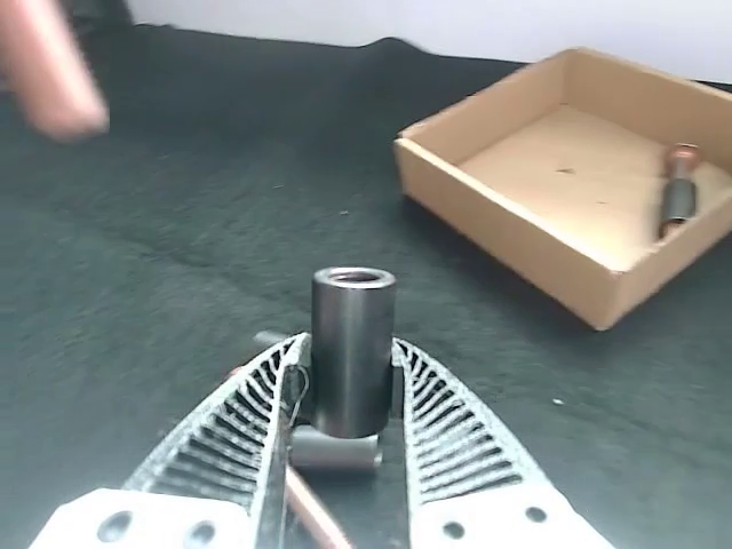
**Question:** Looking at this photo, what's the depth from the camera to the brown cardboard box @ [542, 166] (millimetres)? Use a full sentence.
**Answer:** Relative to the camera, the brown cardboard box @ [542, 166] sits at a depth of 339 millimetres.

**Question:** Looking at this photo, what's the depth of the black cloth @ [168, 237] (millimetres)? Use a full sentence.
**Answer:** Relative to the camera, the black cloth @ [168, 237] sits at a depth of 342 millimetres.

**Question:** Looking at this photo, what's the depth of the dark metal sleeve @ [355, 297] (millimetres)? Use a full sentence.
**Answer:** Relative to the camera, the dark metal sleeve @ [355, 297] sits at a depth of 117 millimetres.

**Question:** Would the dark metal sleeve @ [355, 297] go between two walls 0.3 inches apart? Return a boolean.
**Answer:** false

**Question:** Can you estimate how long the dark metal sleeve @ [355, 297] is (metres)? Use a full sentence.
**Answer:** The estimated length of the dark metal sleeve @ [355, 297] is 0.041 metres.

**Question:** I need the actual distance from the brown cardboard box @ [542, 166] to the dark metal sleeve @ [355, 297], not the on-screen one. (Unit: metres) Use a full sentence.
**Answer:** As the crow flies, the brown cardboard box @ [542, 166] to the dark metal sleeve @ [355, 297] is 0.261 metres.

